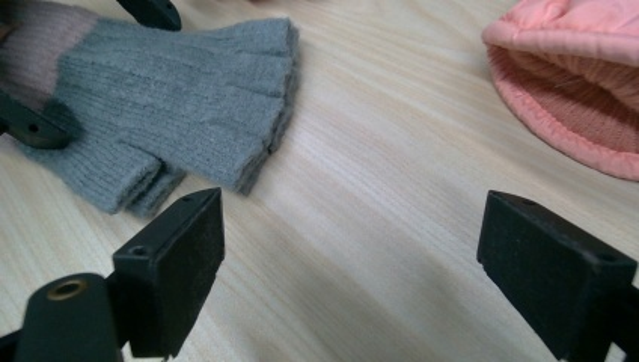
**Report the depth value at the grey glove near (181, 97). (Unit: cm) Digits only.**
15.6

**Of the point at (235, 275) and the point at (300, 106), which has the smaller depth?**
point at (235, 275)

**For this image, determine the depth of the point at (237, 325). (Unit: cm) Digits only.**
12.0

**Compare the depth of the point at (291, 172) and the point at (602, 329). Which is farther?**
point at (291, 172)

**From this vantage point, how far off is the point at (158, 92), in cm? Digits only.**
15.8

